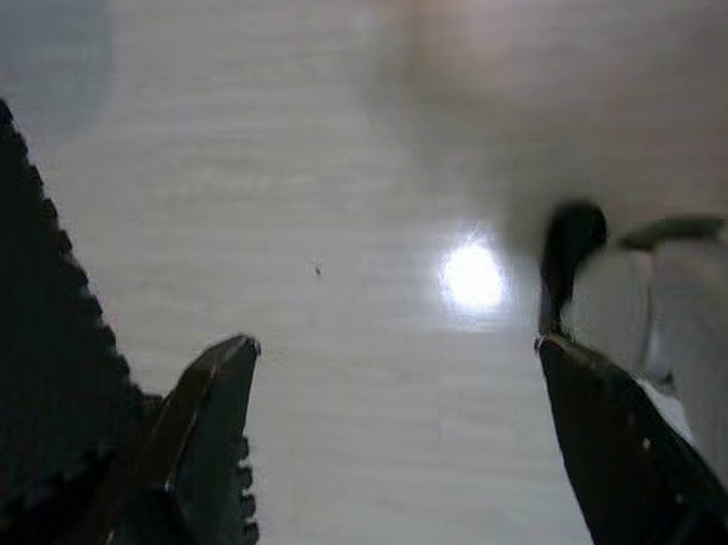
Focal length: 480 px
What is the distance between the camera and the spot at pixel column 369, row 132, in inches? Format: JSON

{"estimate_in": 22.6}

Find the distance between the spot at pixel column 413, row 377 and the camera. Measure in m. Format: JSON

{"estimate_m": 0.673}

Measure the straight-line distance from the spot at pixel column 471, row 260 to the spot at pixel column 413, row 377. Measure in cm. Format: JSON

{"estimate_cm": 18.8}

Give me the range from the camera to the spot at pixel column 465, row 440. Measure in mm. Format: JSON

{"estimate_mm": 693}

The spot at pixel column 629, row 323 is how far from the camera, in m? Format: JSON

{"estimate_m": 0.261}

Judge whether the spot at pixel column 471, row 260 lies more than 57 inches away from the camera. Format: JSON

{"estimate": false}

